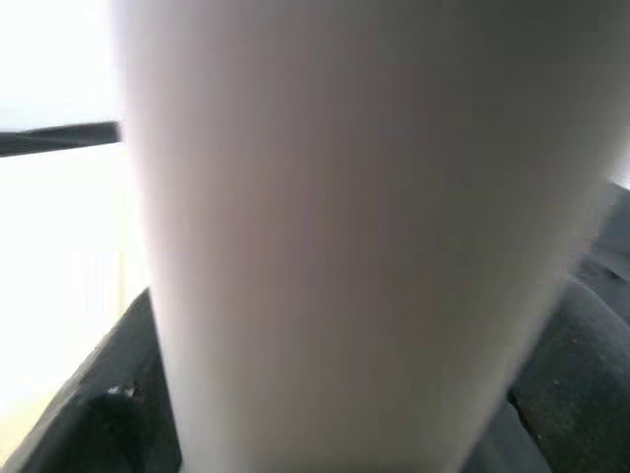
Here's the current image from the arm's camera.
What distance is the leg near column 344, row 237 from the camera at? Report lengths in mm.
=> 47
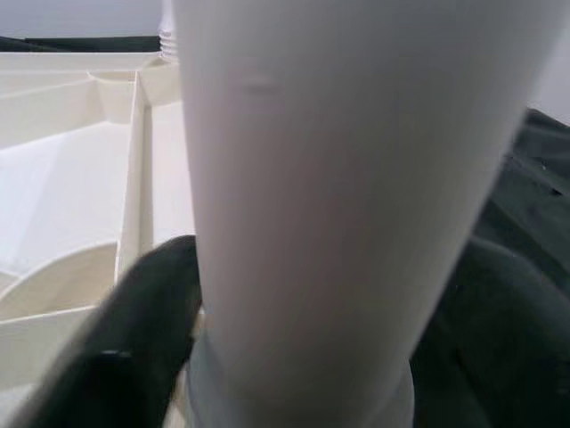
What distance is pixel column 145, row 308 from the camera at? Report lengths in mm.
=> 61
